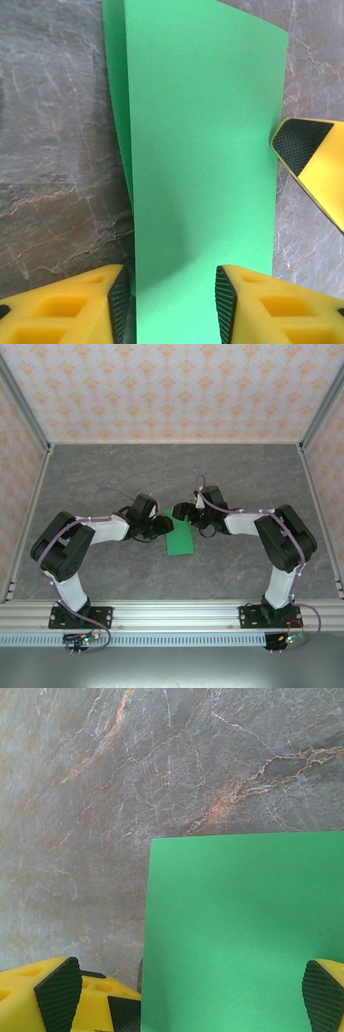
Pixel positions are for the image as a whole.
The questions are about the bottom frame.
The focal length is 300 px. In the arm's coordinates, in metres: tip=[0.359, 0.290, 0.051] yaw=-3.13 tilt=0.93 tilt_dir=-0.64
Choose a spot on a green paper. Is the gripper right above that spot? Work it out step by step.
Green paper: pixel (256, 923)
Where the gripper would land: (245, 955)
Gap right in the picture ~ 0.004 m
Gap up in the picture ~ 0.012 m
Picture right, in the arm's axes = (cos(yaw), sin(yaw)) = (cos(-3.13), sin(-3.13)) = (-1.000, -0.012)
Picture up, in the arm's axes = (-sin(yaw), cos(yaw)) = (0.012, -1.000)
Move = gap right * picture right + gap up * picture up = 0.004 * (-1.000, -0.012) + 0.012 * (0.012, -1.000) = (-0.004, -0.012) m
Target = tip + move = (0.359, 0.290) + (-0.004, -0.012) = (0.355, 0.278) m
Length of the move = sqrt((-0.004)**2 + (-0.012)**2) = 0.013 m
Lined up (within 0.02 m)? 0.013 < 0.02, so yes
